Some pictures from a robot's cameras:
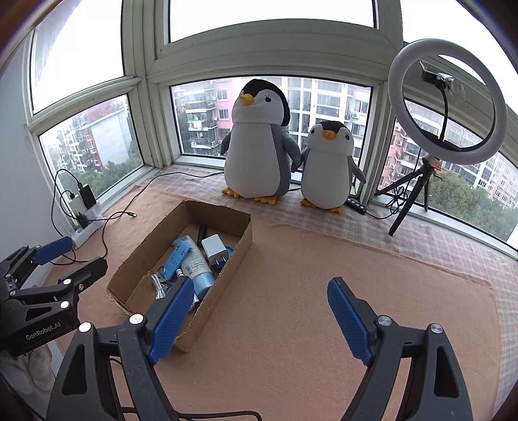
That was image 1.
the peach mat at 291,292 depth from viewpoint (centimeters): 32.3
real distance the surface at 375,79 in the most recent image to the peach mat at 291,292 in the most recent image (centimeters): 47.6
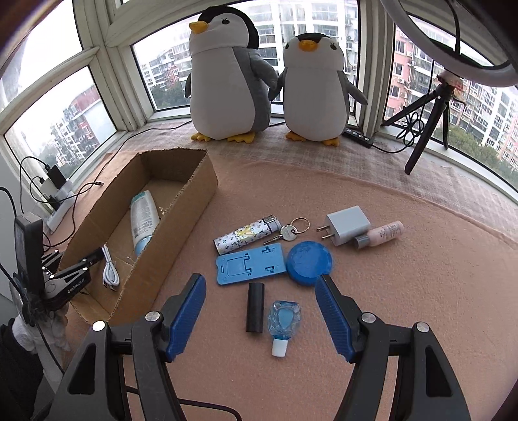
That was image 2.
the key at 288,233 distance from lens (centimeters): 24.0
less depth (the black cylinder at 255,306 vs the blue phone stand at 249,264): black cylinder
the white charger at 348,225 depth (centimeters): 21.3
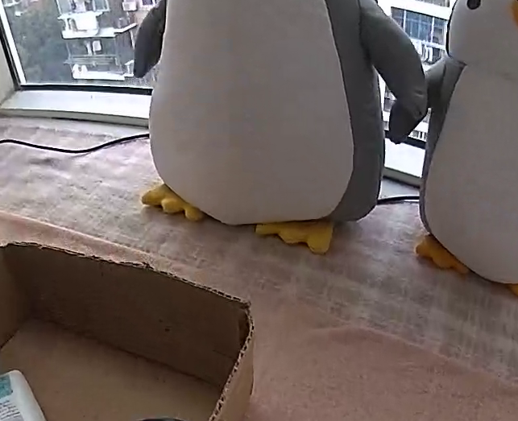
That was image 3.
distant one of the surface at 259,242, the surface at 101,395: surface at 259,242
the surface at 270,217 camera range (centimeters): 36.1
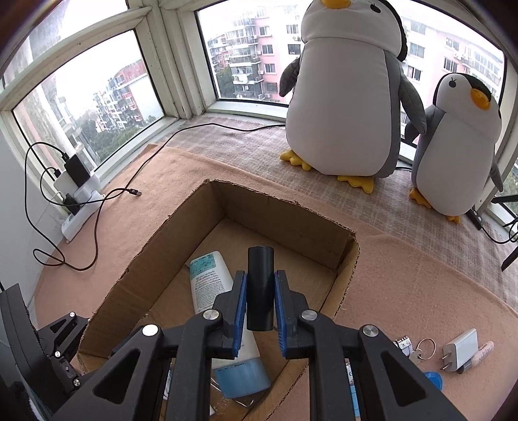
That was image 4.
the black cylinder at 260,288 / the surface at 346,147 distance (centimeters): 21.1
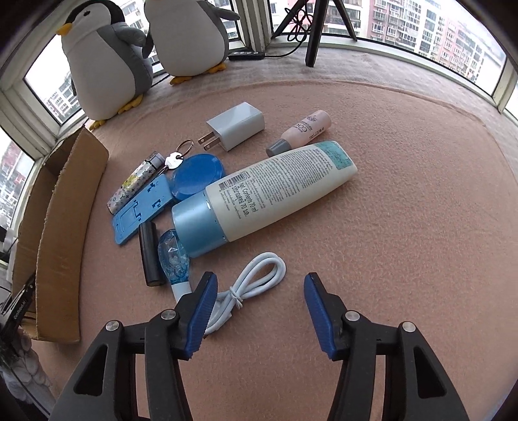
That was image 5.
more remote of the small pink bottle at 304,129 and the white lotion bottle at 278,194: small pink bottle
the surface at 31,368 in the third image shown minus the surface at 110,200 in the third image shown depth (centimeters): -15.2
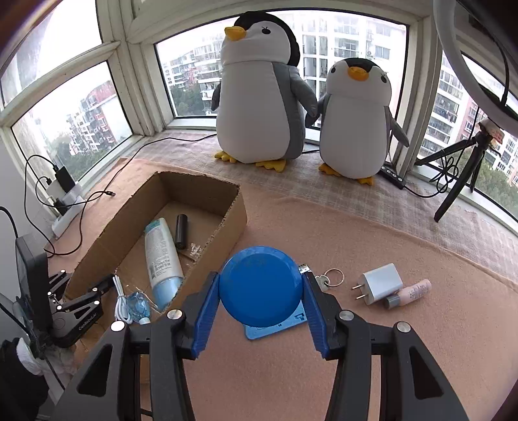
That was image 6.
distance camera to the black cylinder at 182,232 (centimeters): 26.2
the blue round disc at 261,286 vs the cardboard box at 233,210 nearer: blue round disc
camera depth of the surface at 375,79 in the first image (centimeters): 29.8
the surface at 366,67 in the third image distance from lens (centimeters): 32.1
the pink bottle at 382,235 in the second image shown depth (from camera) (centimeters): 20.4
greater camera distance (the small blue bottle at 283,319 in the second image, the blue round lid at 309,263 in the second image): blue round lid
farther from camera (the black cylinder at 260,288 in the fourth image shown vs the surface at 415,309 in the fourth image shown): surface at 415,309 in the fourth image shown
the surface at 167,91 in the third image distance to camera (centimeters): 34.9
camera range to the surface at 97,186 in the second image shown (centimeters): 38.4
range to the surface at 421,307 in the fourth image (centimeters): 15.3
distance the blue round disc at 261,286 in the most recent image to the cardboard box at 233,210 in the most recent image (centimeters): 12.7
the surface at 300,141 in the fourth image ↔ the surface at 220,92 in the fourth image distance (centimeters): 35.0
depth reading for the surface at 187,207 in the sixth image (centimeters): 31.1
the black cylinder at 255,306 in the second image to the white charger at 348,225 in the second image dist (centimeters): 13.4
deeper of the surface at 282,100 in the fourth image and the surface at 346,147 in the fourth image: surface at 282,100 in the fourth image
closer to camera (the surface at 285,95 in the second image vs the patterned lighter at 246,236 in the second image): patterned lighter at 246,236 in the second image
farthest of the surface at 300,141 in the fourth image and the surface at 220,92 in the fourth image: surface at 220,92 in the fourth image
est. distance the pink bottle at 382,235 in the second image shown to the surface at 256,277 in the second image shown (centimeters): 15.4
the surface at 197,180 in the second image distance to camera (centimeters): 23.7
